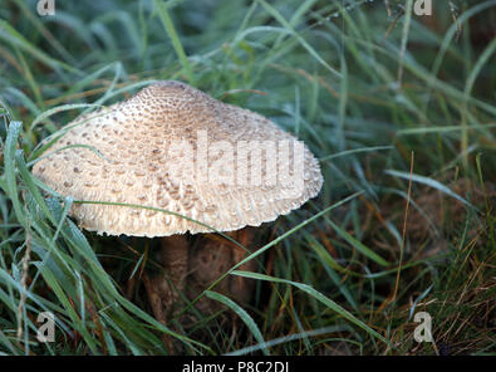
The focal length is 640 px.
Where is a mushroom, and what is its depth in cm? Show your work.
Pixel: (178, 176)
Opposite edges: (33, 169), (322, 184)
Size in pixels = √((322 - 33)² + (184 - 169)²) = 289 px
Actual size ≈ 15.3 cm
Distance = focal length × actual size / size in pixels = 640 × 15.3 / 289 = 33.9 cm
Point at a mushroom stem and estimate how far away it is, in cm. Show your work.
Pixel: (176, 260)
Opposite edges: (173, 235), (177, 294)
Size in pixels = √((177 - 173)² + (294 - 235)²) = 59 px
Actual size ≈ 3.5 cm
Distance = focal length × actual size / size in pixels = 640 × 3.5 / 59 = 38.0 cm
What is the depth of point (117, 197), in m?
0.322
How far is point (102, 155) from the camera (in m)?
0.333
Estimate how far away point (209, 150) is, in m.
0.344
